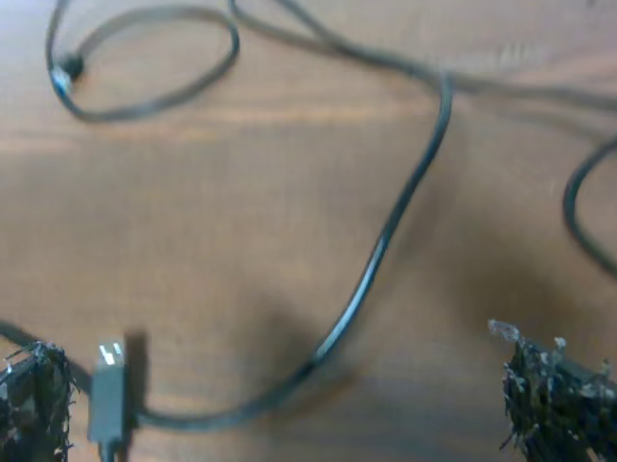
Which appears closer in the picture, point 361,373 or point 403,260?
point 361,373

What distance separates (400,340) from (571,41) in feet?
0.711

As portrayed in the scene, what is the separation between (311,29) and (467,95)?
12.8cm

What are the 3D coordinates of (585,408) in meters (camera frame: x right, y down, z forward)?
(0.046, 0.030, 0.076)

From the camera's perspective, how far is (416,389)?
16.5 cm

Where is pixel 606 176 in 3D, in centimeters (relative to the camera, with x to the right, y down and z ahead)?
(13.6, -2.5, 20.9)

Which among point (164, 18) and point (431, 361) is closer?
point (431, 361)

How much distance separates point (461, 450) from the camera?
0.152 metres

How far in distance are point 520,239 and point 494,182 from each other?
0.109ft

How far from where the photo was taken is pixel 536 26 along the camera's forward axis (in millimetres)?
281

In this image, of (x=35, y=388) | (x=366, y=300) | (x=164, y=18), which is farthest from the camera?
(x=164, y=18)

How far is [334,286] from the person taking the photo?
19.3 centimetres

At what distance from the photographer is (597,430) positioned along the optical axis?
74 mm

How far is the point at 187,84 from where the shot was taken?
29.7 centimetres

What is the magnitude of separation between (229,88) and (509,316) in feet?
0.701

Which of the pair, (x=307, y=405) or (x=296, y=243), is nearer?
(x=307, y=405)

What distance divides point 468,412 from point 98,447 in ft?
0.456

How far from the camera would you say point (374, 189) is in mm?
222

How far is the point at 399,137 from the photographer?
0.241 meters

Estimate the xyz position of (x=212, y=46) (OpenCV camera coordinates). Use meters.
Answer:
(-0.072, -0.137, 0.322)

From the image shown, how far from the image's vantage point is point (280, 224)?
0.217 m

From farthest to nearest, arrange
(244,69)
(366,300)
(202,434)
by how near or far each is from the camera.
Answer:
1. (244,69)
2. (366,300)
3. (202,434)

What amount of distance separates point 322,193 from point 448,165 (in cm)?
6.4
